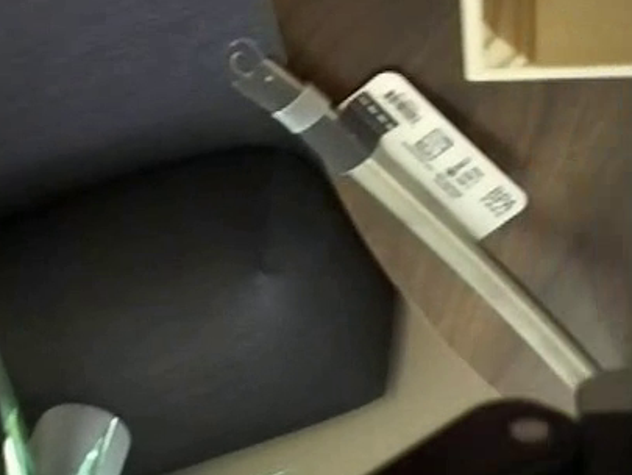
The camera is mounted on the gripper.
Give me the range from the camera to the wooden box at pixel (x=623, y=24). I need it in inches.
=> About 12.2 in.
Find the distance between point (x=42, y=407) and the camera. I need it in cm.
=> About 151.1 cm.
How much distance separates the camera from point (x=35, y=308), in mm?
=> About 1520 mm.
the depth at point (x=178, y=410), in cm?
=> About 150.2 cm.
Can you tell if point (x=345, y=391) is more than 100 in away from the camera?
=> Nope.
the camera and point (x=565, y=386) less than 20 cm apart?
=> Nope.
